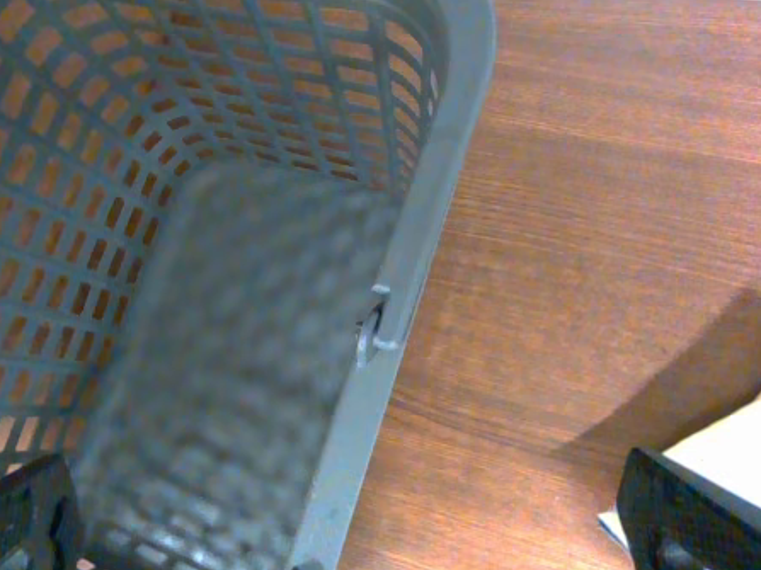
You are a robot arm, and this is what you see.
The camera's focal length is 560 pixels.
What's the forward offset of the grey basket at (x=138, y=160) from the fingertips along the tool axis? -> 38.3 centimetres
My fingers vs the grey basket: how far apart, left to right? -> 17.4 centimetres to the left
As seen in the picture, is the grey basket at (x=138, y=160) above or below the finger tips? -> above
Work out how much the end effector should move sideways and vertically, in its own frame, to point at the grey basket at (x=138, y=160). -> 17.4 centimetres to the left, then 3.4 centimetres down
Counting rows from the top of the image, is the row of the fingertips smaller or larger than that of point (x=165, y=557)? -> smaller
